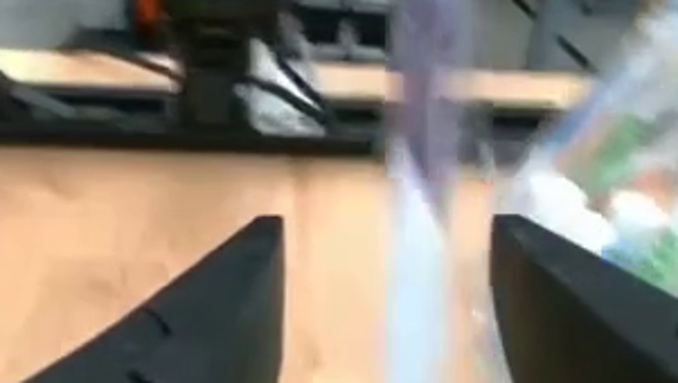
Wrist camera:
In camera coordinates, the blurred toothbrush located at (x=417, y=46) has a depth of 155 mm.
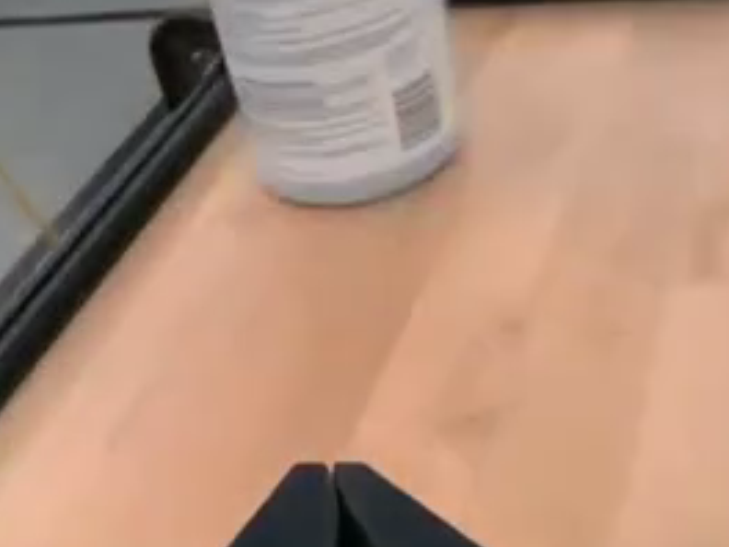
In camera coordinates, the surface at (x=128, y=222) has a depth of 443 mm.
